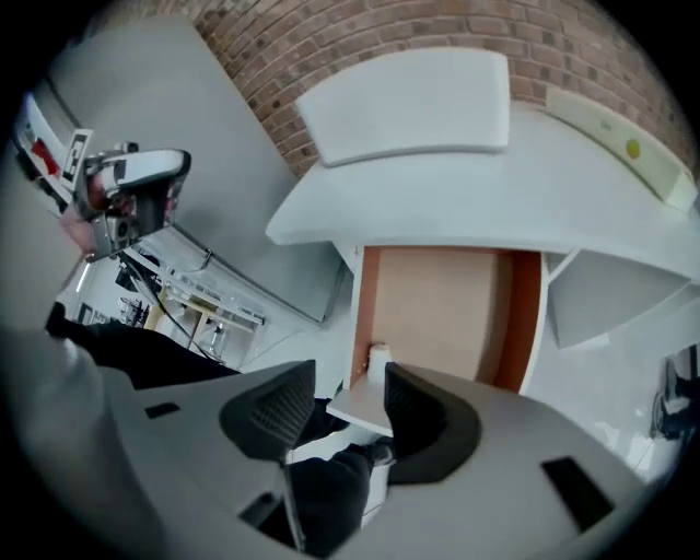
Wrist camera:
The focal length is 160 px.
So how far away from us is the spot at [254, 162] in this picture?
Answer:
45.8 cm
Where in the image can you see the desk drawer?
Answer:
[448, 312]
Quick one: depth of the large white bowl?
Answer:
Large white bowl not visible
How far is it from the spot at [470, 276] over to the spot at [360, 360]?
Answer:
27.0 cm
